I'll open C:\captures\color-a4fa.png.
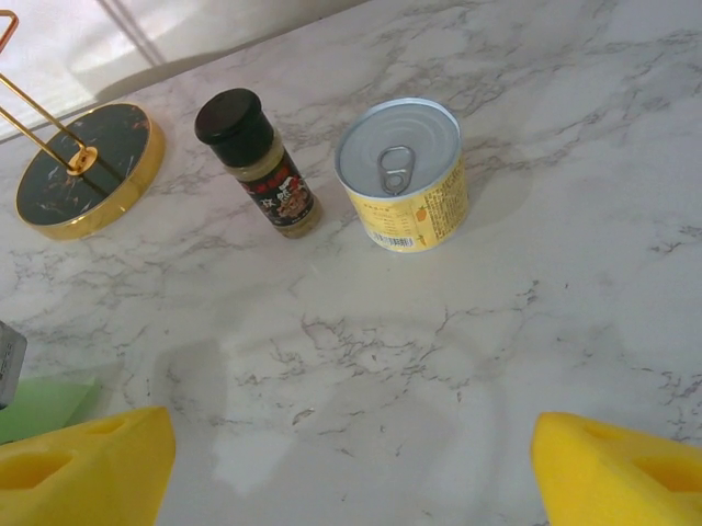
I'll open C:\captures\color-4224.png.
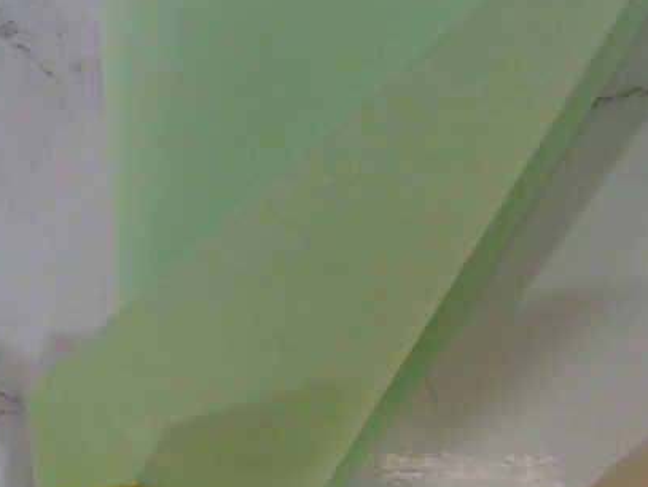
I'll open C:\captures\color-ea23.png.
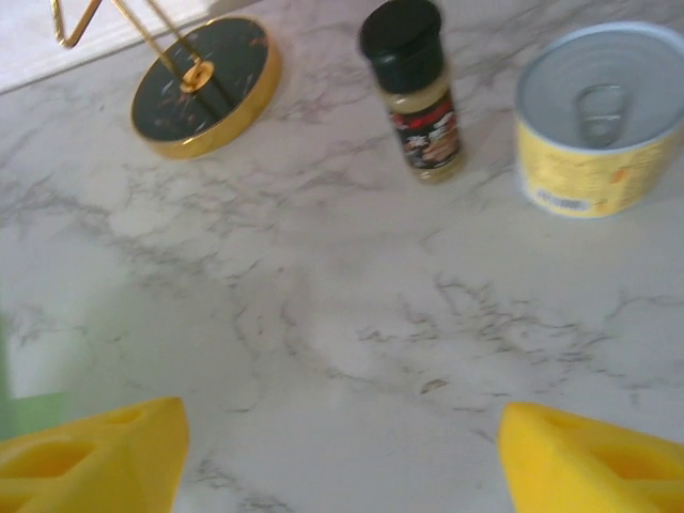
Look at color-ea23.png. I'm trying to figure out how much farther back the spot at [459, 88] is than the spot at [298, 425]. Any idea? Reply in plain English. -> Compared with the spot at [298, 425], the spot at [459, 88] is farther from the lens by 59 mm.
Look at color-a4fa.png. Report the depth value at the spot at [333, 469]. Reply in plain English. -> Judging by eye, the spot at [333, 469] is 236 mm from the camera.
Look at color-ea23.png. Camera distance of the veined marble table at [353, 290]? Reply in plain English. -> Looking through the camera, the veined marble table at [353, 290] is about 264 mm away.
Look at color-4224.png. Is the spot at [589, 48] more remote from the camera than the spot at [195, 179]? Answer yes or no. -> No.
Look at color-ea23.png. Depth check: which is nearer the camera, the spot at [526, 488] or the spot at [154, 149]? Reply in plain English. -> Of the spot at [526, 488] and the spot at [154, 149], the one in front from the camera's view is the spot at [526, 488].
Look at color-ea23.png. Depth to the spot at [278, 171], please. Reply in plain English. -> The z-distance from the camera to the spot at [278, 171] is 330 mm.
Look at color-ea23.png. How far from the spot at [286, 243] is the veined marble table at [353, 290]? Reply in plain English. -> distance from the veined marble table at [353, 290] to the spot at [286, 243] is roughly 65 mm
